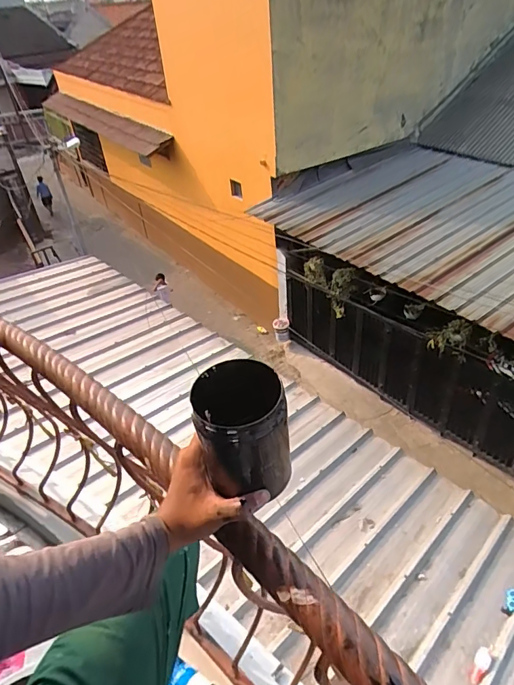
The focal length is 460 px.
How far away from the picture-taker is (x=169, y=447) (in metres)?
0.598

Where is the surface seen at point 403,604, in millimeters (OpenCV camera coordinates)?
(734, 1311, 2299)

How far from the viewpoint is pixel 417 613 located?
2250 mm

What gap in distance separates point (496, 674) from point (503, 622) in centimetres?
25.1

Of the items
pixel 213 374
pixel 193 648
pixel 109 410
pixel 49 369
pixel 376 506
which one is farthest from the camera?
pixel 376 506

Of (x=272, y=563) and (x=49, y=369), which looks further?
(x=49, y=369)

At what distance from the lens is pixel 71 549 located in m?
0.427

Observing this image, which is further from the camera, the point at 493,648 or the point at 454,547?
the point at 454,547

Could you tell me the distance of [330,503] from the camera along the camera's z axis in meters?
2.735

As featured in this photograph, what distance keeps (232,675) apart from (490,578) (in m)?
1.856

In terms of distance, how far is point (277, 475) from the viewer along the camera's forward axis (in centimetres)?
45.1

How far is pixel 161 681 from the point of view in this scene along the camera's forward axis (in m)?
0.515

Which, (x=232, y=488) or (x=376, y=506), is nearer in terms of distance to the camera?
(x=232, y=488)

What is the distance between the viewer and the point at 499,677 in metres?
2.004

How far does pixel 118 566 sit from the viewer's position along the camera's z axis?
1.416ft

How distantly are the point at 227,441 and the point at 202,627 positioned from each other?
942mm

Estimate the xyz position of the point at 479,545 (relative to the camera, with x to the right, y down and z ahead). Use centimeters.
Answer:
(120.7, 110.1, 249.1)

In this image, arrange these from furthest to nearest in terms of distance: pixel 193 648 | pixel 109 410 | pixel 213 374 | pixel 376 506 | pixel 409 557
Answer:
1. pixel 376 506
2. pixel 409 557
3. pixel 193 648
4. pixel 109 410
5. pixel 213 374

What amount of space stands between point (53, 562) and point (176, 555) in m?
0.221

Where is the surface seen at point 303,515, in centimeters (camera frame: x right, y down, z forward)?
(27.2, 101.4, 269.1)

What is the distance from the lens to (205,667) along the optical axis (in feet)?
3.523

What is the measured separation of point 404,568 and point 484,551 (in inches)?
18.25

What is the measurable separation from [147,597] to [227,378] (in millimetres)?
241
